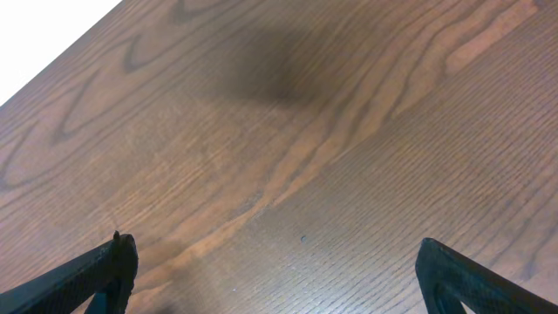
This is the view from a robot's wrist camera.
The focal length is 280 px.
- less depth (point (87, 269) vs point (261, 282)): point (87, 269)
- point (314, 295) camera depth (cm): 27.7
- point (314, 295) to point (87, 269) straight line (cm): 24.8
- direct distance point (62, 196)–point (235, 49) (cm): 29.1
